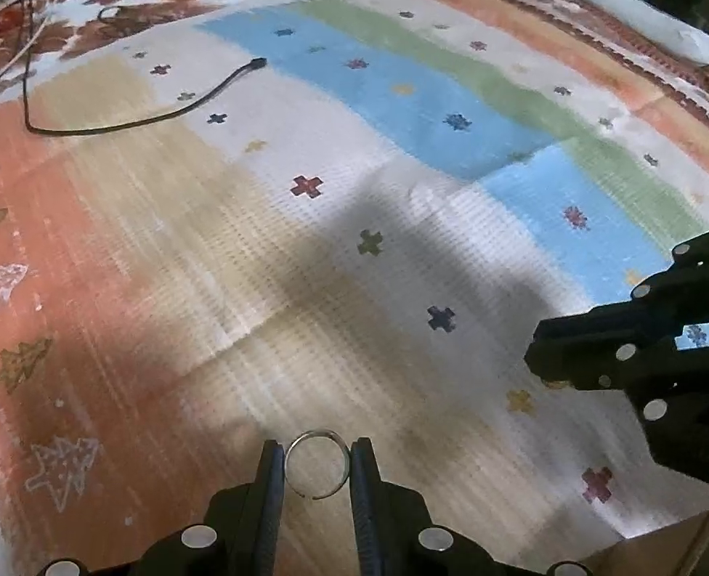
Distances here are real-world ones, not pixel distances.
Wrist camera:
Distance, pixel (454,277) to pixel (115,451)?
=> 188 millimeters
Distance, pixel (256,194) to pixel (105,414)?
=> 153 millimeters
Distance, pixel (29,560) to pixel (604,65)?
=> 771 millimeters
I want to know how far pixel (29,560) is from the camera.
=> 123 millimeters
